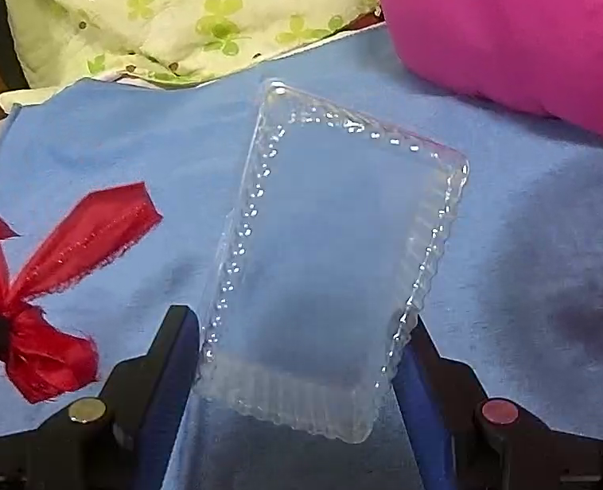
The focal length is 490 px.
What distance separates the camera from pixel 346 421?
0.111 m

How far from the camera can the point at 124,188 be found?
262mm

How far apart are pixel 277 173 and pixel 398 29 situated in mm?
444

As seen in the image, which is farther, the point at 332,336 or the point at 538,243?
the point at 538,243

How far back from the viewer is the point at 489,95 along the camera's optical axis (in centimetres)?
40.4

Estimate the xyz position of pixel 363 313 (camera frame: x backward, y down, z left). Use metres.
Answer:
(-0.106, 0.015, -0.013)

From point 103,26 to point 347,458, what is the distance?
967 mm

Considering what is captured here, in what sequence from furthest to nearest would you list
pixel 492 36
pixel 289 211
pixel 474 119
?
1. pixel 474 119
2. pixel 492 36
3. pixel 289 211

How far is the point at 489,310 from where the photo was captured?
11.06 inches

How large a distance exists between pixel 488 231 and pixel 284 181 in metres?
0.263

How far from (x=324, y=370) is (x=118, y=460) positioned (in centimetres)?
5.3

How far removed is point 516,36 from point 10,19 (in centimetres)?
122.7

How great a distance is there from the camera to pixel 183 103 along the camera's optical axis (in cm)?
72.9

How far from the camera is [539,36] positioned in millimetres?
298

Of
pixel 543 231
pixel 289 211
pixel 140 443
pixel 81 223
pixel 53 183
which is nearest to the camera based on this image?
pixel 140 443

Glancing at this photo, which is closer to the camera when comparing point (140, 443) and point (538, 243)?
point (140, 443)

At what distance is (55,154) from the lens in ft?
2.271

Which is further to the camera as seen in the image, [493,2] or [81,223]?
[493,2]

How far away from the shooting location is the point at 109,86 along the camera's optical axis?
2.469 feet

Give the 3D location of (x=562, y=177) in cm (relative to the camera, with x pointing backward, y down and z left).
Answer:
(-33.3, -4.6, -20.1)

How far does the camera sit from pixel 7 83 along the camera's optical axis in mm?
1038

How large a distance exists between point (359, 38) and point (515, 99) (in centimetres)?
40.9

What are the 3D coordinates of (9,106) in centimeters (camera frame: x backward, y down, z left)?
(-90.1, -28.8, 64.7)
